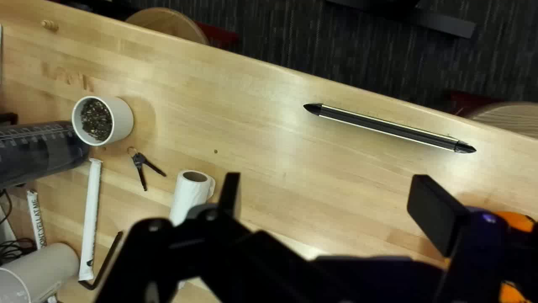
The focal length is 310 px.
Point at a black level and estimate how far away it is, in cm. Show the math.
Pixel: (388, 127)
Edge pixels: (303, 106), (476, 150)
Apparent size = sqrt((476 - 303)^2 + (150 - 106)^2) = 179 px
Physical size ≈ 23.4 cm
Depth = focal length * physical size / apparent size = 310 * 23.4 / 179 = 40.5 cm
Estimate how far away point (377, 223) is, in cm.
48.2
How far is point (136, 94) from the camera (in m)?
0.55
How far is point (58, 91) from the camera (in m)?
0.58
